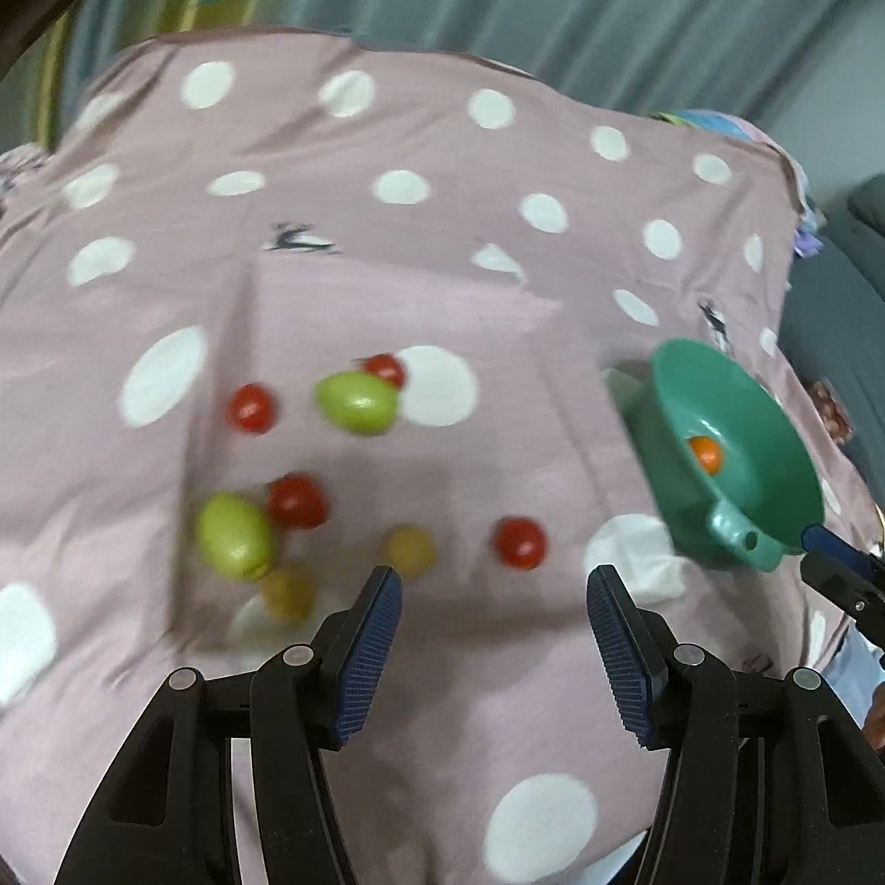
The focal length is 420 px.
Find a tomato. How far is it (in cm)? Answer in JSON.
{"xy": [519, 539], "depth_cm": 22.6}
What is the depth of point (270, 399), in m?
0.211
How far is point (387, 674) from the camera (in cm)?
15.2
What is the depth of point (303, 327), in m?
0.259
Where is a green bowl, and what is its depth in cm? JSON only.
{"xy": [758, 474], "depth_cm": 36.7}
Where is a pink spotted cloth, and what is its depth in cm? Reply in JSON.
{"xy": [273, 207], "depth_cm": 32.7}
